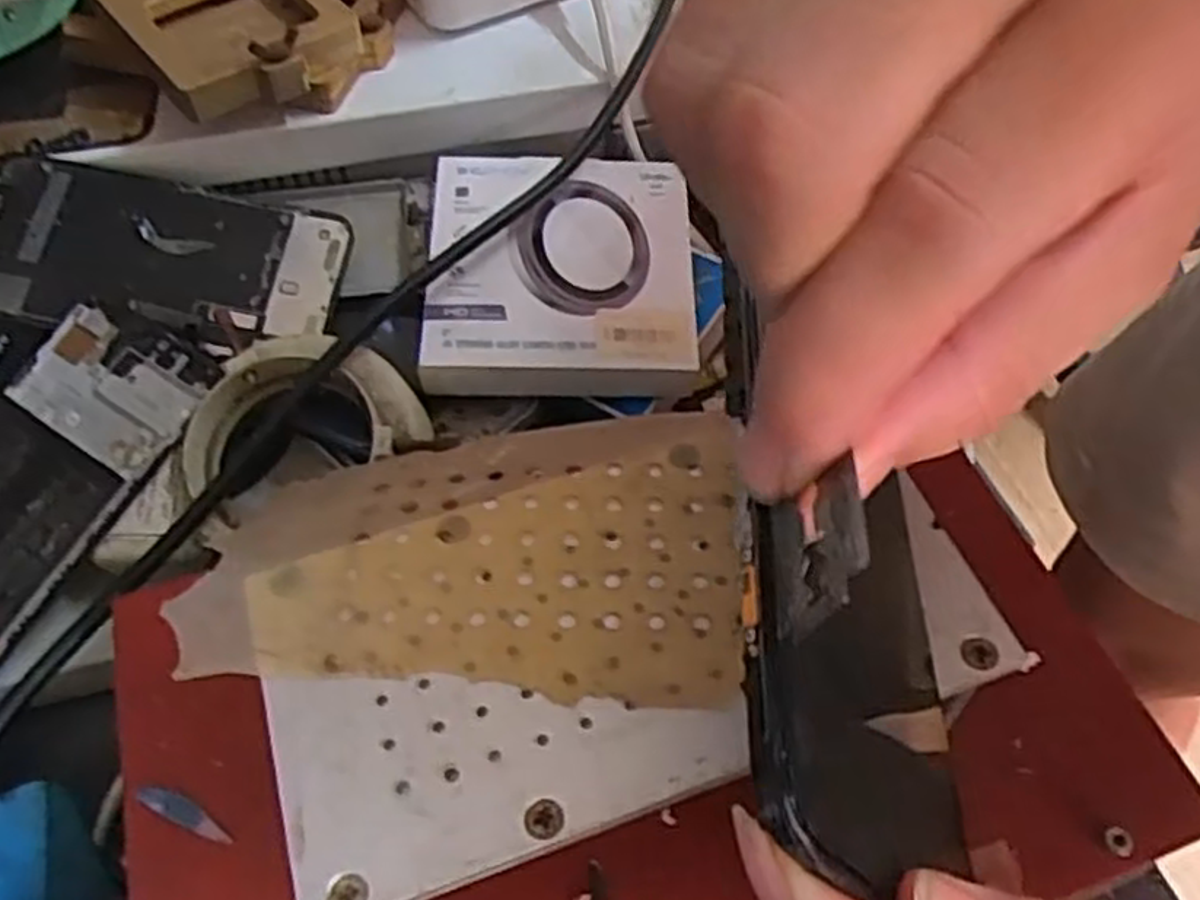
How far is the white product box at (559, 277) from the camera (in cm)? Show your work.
Opposite edges: (424, 293), (695, 293)
Real size ≈ 10.9 cm
Size in pixels = 695 - 424 = 271 px
Focal length ≈ 1000 px
Depth = focal length × real size / size in pixels = 1000 × 10.9 / 271 = 40.2 cm
